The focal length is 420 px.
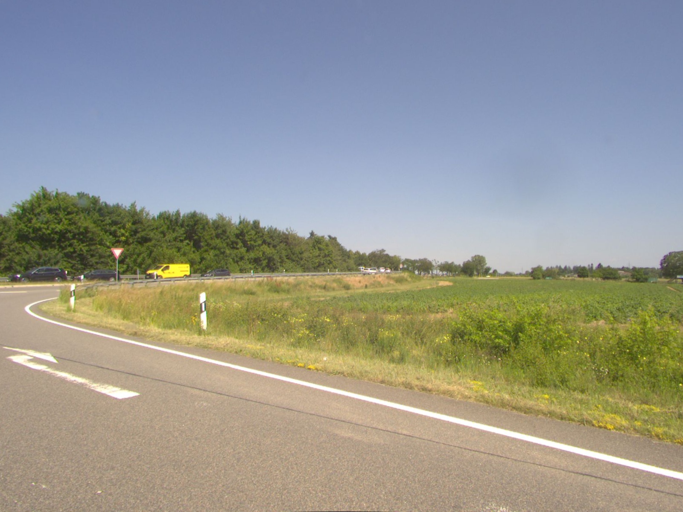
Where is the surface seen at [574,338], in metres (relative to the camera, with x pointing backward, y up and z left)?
(-8.61, -1.63, -4.79)

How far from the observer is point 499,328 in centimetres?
844

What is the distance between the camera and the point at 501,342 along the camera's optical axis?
7796mm

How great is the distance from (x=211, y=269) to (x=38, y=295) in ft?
126

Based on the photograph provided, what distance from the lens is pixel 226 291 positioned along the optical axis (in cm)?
4016

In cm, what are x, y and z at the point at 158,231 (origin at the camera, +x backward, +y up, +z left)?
(-6040, 334, 2638)

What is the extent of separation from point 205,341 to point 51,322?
264 inches

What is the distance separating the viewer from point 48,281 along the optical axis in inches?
1411

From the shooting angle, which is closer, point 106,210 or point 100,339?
point 100,339

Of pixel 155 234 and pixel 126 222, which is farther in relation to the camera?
pixel 155 234

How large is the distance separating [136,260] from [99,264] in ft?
14.8

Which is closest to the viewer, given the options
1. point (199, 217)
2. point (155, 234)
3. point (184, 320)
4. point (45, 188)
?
point (184, 320)

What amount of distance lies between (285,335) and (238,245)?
62.4 m

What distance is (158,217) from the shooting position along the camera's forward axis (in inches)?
2507

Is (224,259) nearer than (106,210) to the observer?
No

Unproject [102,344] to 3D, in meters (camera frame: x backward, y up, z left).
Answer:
(-8.56, -1.74, 4.90)

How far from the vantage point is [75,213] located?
49853 mm

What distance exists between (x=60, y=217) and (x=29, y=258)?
18.7 feet

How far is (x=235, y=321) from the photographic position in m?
13.8

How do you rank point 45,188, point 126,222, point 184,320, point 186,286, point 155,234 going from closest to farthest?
point 184,320 → point 186,286 → point 45,188 → point 126,222 → point 155,234

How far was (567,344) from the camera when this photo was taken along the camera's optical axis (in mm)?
7524

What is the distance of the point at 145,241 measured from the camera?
56814 millimetres

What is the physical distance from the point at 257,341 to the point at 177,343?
243 centimetres
